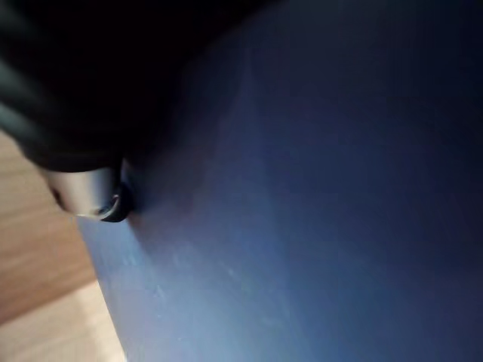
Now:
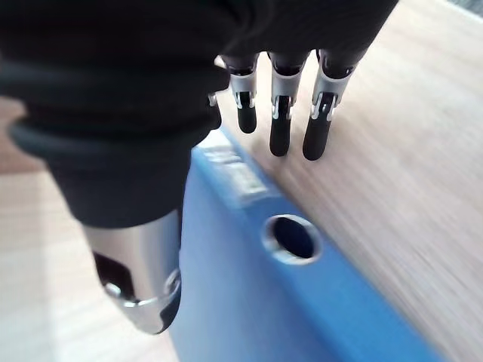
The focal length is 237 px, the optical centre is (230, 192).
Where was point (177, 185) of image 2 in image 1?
on the gripper
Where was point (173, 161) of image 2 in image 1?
on the gripper
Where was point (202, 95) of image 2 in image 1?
on the gripper
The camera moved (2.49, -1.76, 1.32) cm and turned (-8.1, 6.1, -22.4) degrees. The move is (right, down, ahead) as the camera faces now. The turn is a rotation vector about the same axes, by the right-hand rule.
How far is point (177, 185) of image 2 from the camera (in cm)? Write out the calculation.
Match in image 1: it moves with the camera, so can't triangulate
Estimated depth ≈ 7.5 cm
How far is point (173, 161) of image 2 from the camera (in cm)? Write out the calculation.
Match in image 1: it moves with the camera, so can't triangulate
Estimated depth ≈ 6.7 cm
